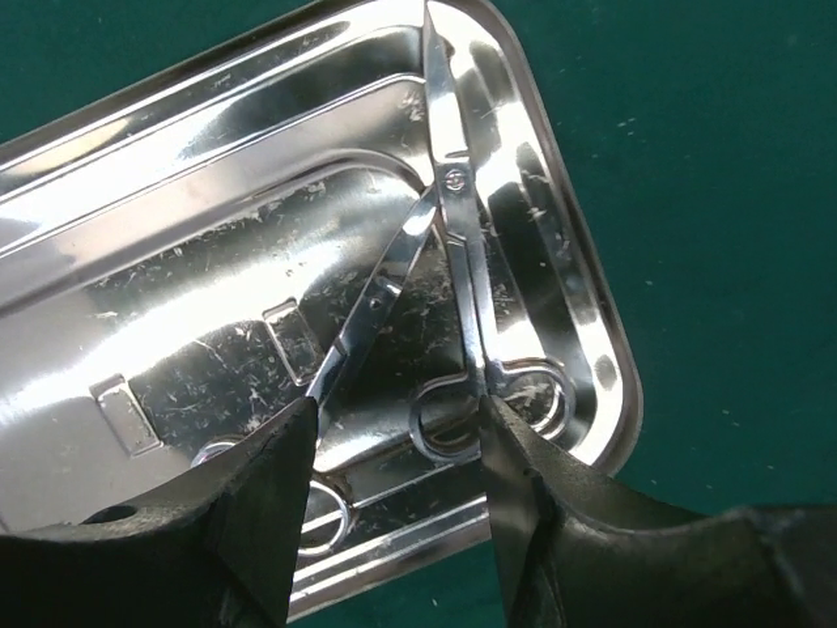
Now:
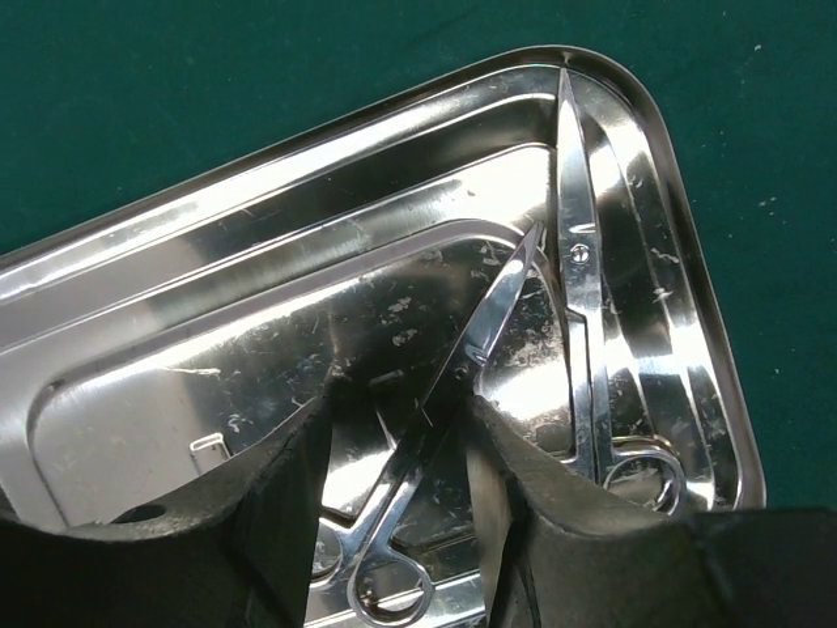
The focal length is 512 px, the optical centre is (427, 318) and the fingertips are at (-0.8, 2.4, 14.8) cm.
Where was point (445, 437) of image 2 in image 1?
[359, 367]
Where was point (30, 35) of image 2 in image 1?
out of view
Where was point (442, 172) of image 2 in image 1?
[318, 105]
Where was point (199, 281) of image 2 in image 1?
[81, 227]
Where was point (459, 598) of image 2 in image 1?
[371, 521]
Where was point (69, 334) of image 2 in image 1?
out of view
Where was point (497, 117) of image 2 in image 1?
[366, 49]
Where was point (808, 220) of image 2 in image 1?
[664, 138]
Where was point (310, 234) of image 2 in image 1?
[193, 173]
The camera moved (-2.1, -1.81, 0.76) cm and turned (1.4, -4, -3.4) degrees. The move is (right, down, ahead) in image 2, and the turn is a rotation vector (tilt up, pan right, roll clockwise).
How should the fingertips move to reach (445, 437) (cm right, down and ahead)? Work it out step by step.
Same point in image 1: (359, 367)
Lens distortion: small
Without the rotation = (359, 367) rotated by (-1.4, 4, 3.4) degrees = (392, 376)
Shift in y = 376 - 437 = -61 px
Pixels from centre = 376 - 318 = 58 px
Depth = (focal length * move down - pixels from centre * move ahead) / shift = (512 * (-1.81) - 58 * 0.76) / (-61) = (-926.72 - 44.08) / (-61) = -970.8 / (-61) = 15.9 cm
Right of the camera = (x - centre x) * depth / focal length = (445 - 427) * 15.9 / 512 = 0.6 cm
Down from the camera = (y - centre y) * depth / focal length = (437 - 318) * 15.9 / 512 = 3.7 cm
From the fingertips = (right, down, depth) - fingertips = (0.6, 3.7, 15.9) - (-0.8, 2.4, 14.8) = (1.4, 1.3, 1.1) cm
Between the fingers? maybe
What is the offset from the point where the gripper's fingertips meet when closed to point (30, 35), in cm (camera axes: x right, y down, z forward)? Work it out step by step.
Same point in image 1: out of view, so can't triangulate
Estimated depth ~ 13.6 cm
Right of the camera ~ -10.7 cm
Down from the camera ~ -7.6 cm
From the fingertips = (right, down, depth) - fingertips = (-10.7, -7.6, 13.6) - (-0.8, 2.4, 14.8) = (-9.9, -10.0, -1.2) cm
Between the fingers? no
